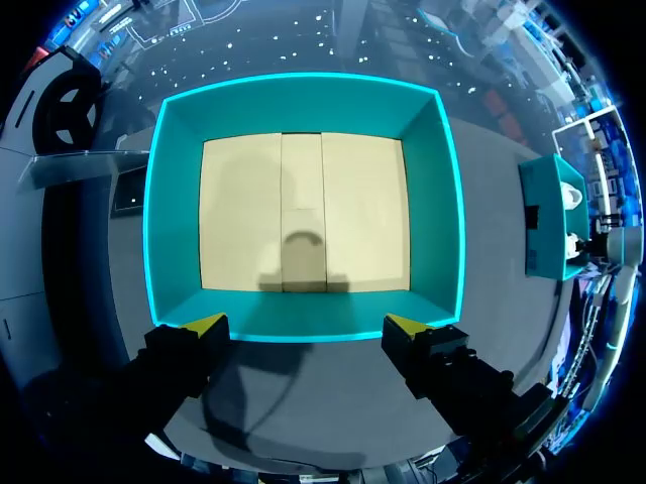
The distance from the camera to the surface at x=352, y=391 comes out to 34.3 centimetres.
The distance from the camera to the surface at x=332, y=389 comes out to 34.2 centimetres.
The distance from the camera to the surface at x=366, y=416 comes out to 34.6 centimetres.
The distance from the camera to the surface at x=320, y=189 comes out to 33.0 centimetres.
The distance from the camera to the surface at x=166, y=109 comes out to 19.1 centimetres.
